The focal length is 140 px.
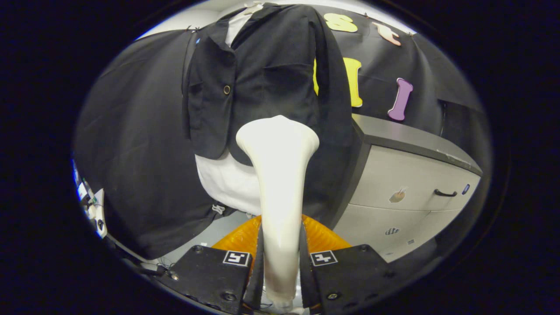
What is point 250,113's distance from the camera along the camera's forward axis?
0.28 m

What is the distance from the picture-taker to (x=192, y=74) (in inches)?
10.93

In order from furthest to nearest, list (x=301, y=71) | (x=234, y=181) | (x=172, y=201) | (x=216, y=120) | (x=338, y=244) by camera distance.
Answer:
(x=172, y=201)
(x=234, y=181)
(x=216, y=120)
(x=301, y=71)
(x=338, y=244)

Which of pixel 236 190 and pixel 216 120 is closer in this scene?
pixel 216 120

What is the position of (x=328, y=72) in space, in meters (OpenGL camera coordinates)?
(0.098, 0.221, -0.240)

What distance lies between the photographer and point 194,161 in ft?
3.36

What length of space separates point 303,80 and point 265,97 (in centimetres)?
8.6

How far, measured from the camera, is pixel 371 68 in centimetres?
46.6

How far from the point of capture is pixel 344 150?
0.947 feet

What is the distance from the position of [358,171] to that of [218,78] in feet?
1.31

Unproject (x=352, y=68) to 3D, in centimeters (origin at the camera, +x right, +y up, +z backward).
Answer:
(34.0, 51.9, -48.8)

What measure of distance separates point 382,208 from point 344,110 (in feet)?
0.90

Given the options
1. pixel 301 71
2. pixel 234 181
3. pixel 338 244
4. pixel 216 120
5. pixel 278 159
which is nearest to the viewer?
pixel 338 244

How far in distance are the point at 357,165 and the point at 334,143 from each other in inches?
3.21

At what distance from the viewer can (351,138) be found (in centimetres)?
26.8

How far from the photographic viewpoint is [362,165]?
0.23m

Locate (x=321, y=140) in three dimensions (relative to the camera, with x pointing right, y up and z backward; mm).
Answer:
(84, 50, -309)

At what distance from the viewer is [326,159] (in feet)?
1.07

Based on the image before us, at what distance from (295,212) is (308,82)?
0.25 meters

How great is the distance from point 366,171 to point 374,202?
0.10 meters

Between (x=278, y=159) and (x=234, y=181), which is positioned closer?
(x=278, y=159)

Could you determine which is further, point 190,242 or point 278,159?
point 190,242

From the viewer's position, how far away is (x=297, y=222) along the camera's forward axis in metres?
0.11
